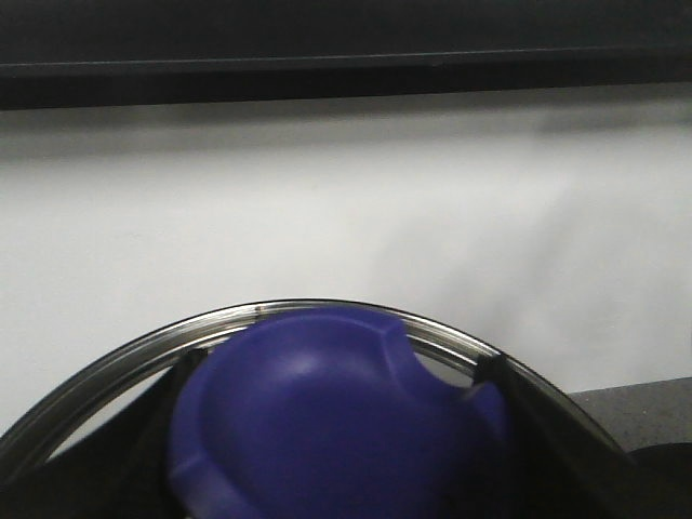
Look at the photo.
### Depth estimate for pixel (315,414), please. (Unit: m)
I'd say 0.104 meters.

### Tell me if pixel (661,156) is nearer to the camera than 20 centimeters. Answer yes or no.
No.

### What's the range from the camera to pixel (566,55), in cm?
Somewhere near 30.5 centimeters.

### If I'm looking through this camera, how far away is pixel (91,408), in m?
Close to 0.145 meters.

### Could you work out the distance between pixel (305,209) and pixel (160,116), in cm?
It comes to 11.5 centimeters.

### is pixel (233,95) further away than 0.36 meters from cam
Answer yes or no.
No.

